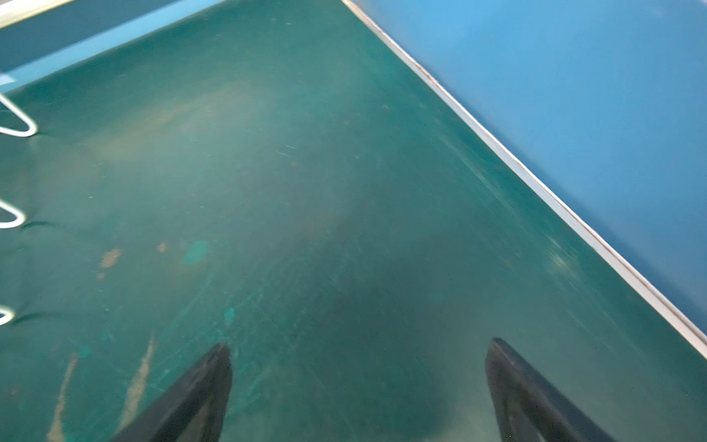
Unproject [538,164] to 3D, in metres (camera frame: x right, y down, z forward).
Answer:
(0.153, -0.044, 0.228)

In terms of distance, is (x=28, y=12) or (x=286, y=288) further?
(x=28, y=12)

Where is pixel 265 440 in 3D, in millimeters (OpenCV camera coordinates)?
(-49, 114, 162)

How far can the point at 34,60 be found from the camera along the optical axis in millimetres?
298

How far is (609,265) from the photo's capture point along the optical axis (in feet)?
0.617

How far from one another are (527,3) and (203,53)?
0.320 metres

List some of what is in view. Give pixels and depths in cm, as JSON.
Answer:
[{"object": "mat", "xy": [135, 381], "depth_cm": 17.9}]

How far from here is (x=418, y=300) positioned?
186 millimetres

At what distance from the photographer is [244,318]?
0.189 metres

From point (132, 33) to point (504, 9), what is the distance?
16.25 inches

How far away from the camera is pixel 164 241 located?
0.215m

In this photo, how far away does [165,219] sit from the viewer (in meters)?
0.222

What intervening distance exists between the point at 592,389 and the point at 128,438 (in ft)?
0.700

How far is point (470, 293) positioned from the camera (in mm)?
186

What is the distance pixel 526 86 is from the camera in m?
0.208

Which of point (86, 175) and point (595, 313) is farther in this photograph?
point (86, 175)

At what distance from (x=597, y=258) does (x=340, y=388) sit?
187 mm

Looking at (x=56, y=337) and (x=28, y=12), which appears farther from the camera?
(x=28, y=12)
